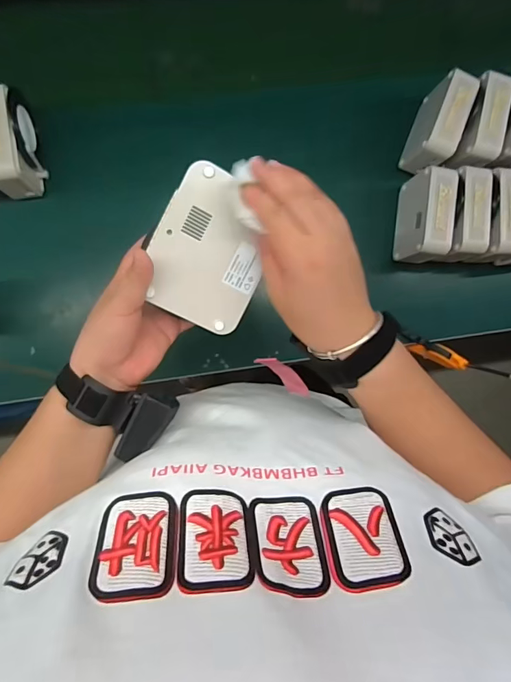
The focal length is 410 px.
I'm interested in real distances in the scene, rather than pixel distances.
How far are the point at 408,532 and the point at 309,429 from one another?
0.110 m

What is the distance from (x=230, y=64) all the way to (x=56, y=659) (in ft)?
2.446

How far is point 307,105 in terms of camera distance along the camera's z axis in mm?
656

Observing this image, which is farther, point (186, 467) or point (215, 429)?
point (215, 429)

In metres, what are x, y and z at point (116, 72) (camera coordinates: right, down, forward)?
(-0.211, -0.409, 0.601)

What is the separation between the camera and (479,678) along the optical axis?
0.183 metres

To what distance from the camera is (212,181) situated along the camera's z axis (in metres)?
0.336

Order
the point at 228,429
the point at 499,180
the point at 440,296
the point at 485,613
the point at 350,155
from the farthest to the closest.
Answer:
the point at 440,296
the point at 350,155
the point at 499,180
the point at 228,429
the point at 485,613

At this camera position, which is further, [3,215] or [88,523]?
[3,215]

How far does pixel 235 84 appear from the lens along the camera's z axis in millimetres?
653

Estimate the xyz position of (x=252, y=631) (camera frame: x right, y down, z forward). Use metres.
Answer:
(-0.002, 0.131, 0.189)

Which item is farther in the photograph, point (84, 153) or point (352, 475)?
point (84, 153)

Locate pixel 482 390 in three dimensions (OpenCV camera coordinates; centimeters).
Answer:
(90.1, 19.6, 165.5)

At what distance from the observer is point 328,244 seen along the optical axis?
11.89 inches

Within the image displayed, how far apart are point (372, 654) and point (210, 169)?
0.328 metres

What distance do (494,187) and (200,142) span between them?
0.460m

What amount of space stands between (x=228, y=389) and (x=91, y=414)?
155mm

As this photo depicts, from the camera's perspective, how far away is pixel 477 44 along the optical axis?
1.256 metres

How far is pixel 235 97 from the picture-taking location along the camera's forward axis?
2.166 feet

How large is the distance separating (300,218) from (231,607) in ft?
0.798

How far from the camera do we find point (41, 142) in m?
0.592

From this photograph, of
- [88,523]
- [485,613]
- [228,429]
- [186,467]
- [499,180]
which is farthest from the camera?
[499,180]

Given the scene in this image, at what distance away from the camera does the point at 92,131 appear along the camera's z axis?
613 millimetres
